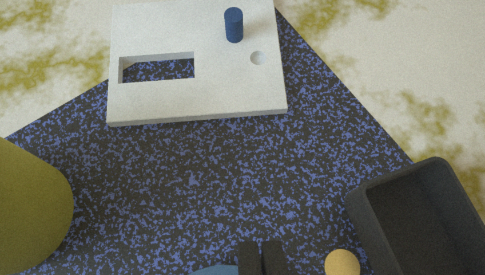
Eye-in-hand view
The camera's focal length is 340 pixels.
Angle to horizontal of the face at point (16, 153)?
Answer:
about 89 degrees
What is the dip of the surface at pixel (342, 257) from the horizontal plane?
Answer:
about 0 degrees
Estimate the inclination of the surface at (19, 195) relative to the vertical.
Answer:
about 1 degree
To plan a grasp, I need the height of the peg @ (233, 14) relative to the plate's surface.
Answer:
about 0.021 meters
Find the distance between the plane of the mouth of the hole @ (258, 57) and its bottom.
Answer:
about 0.004 meters
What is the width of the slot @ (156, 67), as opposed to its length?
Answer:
about 0.020 meters
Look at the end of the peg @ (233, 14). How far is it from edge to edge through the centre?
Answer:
about 0.012 meters
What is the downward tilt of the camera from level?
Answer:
about 71 degrees
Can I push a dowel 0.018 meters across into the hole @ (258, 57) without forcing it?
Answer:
no
